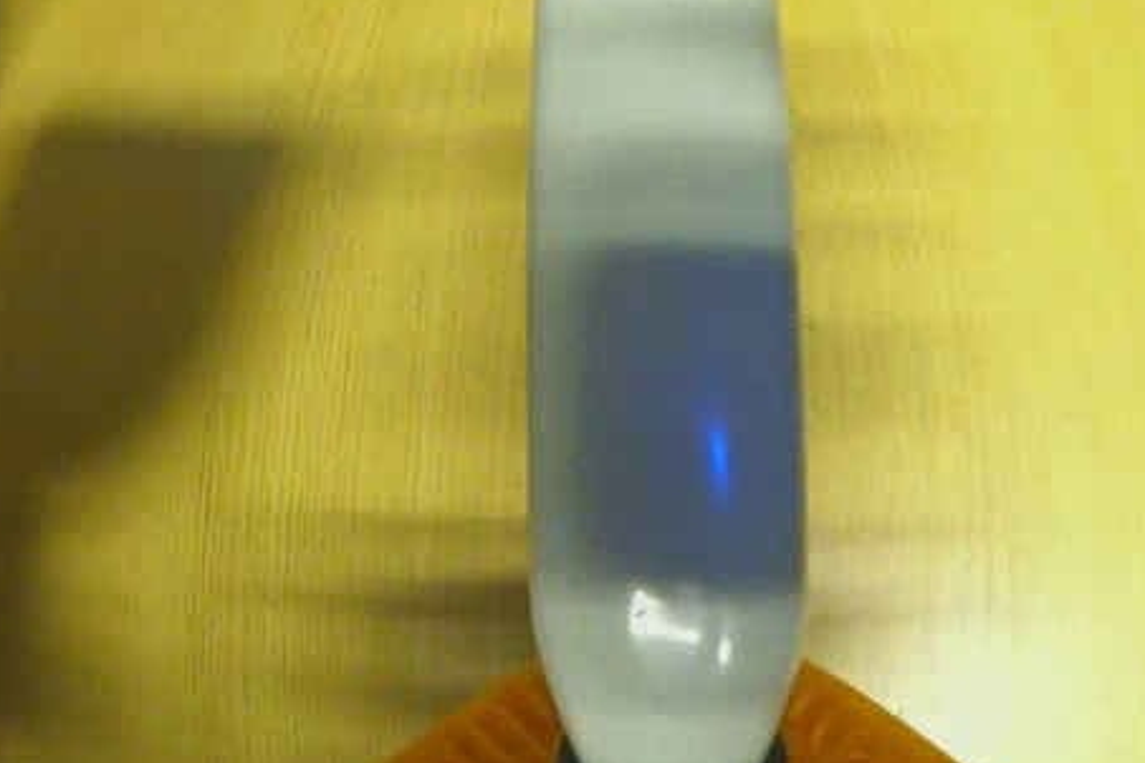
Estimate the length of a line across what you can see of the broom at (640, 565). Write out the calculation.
True span ≈ 3.5 cm
Opposite edges: (532, 565), (805, 565)
Apparent span = 805 − 532 = 273 px
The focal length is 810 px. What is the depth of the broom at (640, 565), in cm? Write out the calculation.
Distance = focal length × true span ÷ apparent span = 810 × 3.5 ÷ 273 = 10.4 cm
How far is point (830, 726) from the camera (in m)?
0.11
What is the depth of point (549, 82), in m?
0.11
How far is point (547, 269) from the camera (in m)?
0.10
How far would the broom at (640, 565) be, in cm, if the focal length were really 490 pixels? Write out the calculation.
Distance = focal length × true span ÷ apparent span = 490 × 3.5 ÷ 273 = 6.3 cm
